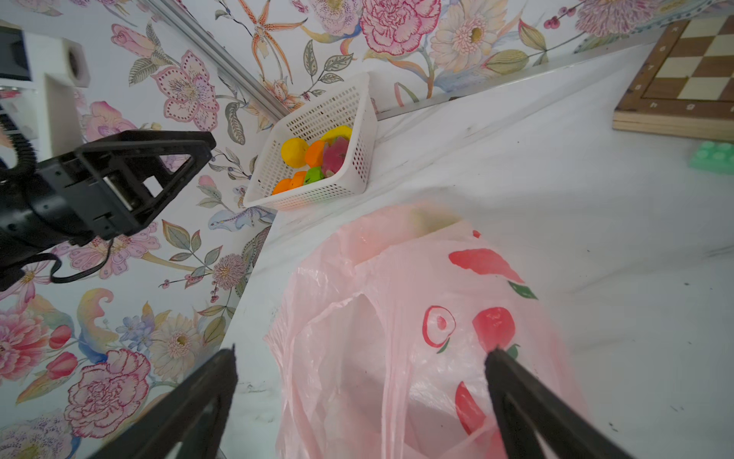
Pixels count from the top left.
> what's the forward distance to the chessboard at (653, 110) from the fingertips along the gripper's axis
Report lengths in mm.
230 mm
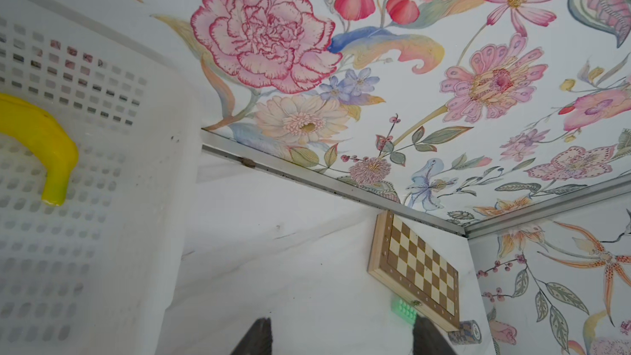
> what's the forward distance to the banana from the fingertips along the gripper's axis
Report lengths in mm.
176 mm
